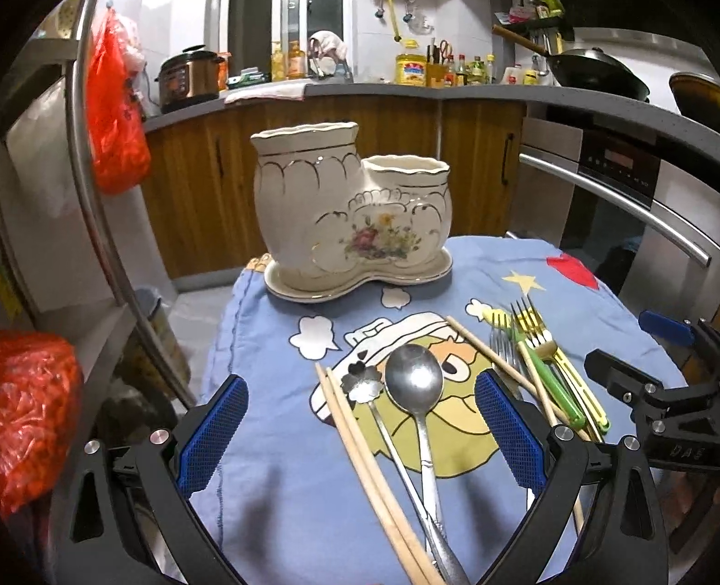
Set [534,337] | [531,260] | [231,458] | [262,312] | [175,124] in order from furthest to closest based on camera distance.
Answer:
[175,124] > [531,260] > [262,312] > [534,337] > [231,458]

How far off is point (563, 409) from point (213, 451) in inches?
8.09

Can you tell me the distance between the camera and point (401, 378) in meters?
0.177

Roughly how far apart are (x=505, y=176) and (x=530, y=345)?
2.089ft

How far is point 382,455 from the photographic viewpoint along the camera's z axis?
142mm

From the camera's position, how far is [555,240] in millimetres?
528

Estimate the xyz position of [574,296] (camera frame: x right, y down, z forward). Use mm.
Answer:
(245, 3, 255)

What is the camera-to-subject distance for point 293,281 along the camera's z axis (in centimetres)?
24.0

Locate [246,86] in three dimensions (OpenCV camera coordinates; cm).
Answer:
(-60.9, -109.9, 111.9)

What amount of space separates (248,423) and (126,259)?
97.9 centimetres

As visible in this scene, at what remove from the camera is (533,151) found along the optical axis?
528mm

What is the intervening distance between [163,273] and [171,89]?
0.780 m

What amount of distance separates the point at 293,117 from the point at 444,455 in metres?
1.034

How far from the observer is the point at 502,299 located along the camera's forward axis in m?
0.257

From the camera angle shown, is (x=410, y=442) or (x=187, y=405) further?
(x=187, y=405)

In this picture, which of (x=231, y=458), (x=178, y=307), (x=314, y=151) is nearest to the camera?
(x=231, y=458)

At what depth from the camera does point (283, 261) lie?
22.4cm

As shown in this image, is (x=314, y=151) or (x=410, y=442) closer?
(x=410, y=442)

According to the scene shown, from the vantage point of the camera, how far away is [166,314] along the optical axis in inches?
39.79

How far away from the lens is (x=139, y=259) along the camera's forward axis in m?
0.828

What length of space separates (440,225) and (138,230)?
1114 mm

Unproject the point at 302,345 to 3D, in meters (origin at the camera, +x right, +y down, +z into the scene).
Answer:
(-0.045, 0.041, 0.216)

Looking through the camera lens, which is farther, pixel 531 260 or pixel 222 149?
pixel 222 149
